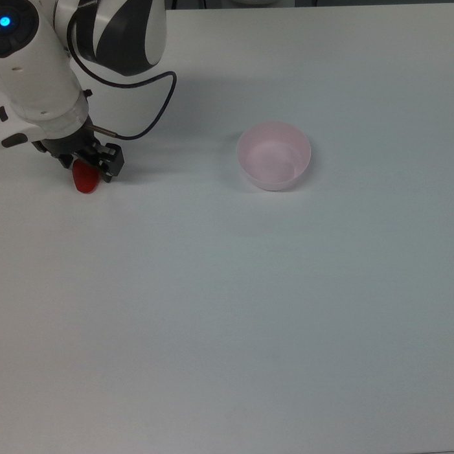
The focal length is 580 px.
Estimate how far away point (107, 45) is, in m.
0.67
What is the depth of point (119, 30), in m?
0.66
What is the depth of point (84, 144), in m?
0.81
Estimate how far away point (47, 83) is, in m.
0.66
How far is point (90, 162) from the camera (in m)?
0.86
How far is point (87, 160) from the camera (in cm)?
85.4
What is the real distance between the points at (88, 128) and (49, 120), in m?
0.09
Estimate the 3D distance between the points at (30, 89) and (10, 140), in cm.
10.9
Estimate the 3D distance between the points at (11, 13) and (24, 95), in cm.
9.1
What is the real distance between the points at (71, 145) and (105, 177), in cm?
12.6
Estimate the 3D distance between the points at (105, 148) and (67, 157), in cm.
12.2
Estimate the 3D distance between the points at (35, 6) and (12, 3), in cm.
2.2
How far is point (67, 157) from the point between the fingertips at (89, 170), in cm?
3.7
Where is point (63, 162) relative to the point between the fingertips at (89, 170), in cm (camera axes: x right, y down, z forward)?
-3.3, -0.9, -2.2
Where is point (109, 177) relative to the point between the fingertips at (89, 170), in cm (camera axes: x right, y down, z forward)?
3.8, 1.4, -1.7
